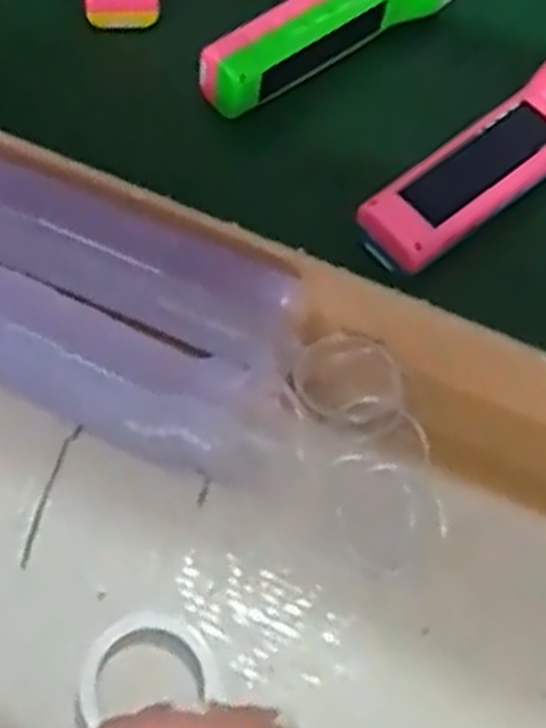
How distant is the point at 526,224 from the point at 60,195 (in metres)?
0.24

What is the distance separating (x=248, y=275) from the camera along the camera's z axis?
428 millimetres

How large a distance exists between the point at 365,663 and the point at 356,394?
0.11 metres

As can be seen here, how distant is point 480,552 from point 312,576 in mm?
70

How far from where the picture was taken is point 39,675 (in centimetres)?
39.6

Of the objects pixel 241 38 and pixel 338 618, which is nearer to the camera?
pixel 338 618

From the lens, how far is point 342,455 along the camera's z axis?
1.426 feet

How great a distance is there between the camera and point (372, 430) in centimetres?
44.0

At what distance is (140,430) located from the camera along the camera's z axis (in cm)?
42.6

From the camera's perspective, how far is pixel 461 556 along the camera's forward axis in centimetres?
42.4

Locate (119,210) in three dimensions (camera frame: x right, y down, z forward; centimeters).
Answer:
(-6.9, -6.9, 43.3)

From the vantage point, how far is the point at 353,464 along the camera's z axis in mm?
434

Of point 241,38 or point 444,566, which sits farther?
point 241,38

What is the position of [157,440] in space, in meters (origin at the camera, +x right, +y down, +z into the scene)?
(-0.050, 0.032, 0.423)

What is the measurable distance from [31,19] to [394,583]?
39.7 centimetres

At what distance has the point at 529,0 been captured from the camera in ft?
2.06

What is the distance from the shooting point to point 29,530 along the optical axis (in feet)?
1.37

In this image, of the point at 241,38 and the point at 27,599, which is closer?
the point at 27,599

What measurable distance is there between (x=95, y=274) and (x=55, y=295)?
0.068 feet

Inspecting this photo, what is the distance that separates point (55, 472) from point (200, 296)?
9.9 centimetres

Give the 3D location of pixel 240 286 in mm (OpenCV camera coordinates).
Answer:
(-15, -34, 426)
